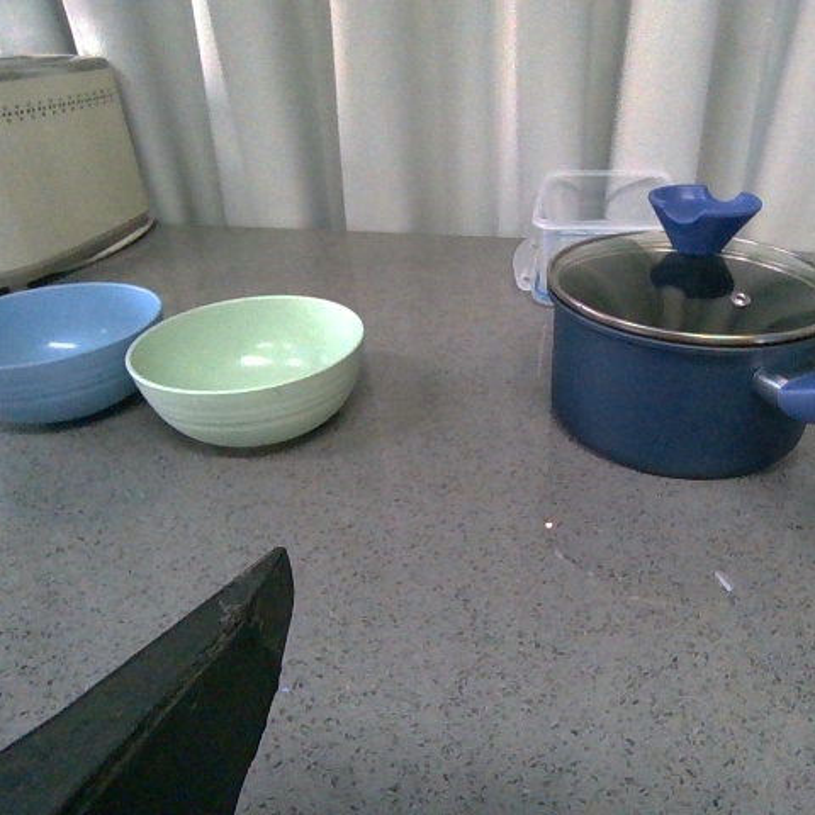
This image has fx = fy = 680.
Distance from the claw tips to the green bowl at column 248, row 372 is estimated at 41 cm.
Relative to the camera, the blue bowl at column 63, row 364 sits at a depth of 38 cm.
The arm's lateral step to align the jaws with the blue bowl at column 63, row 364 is 26 cm to the left.
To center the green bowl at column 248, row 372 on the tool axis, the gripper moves 18 cm to the left and 14 cm down.
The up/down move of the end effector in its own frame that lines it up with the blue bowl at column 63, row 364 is 10 cm down.
